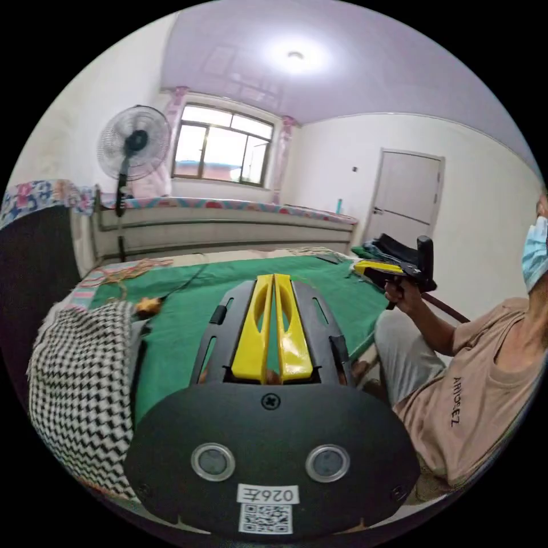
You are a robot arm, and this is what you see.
How far is the spot at pixel x=338, y=224 from me, looking through this camera? A rough figure will do. Answer in a sentence.

The depth is 2.4 metres.

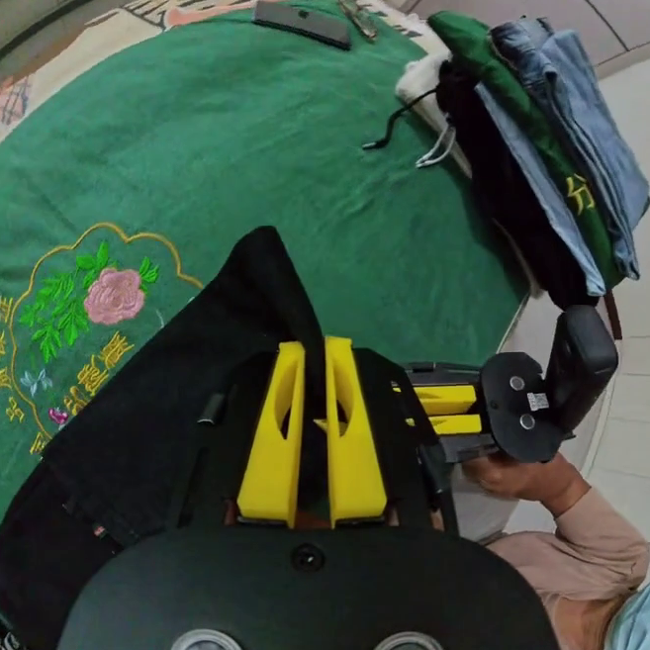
How far is the spot at pixel x=366, y=123 from me, looking through this camera? A rough figure will do. Answer in a sentence.

The depth is 0.3 metres.

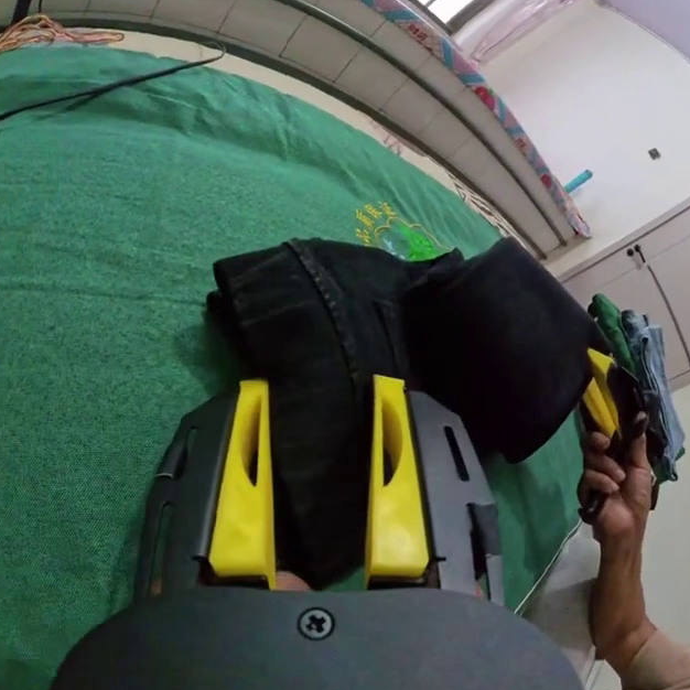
How far is the spot at pixel x=369, y=139 from me, looking through this camera? A rough figure will do. Answer in a sentence.

The depth is 0.5 metres.

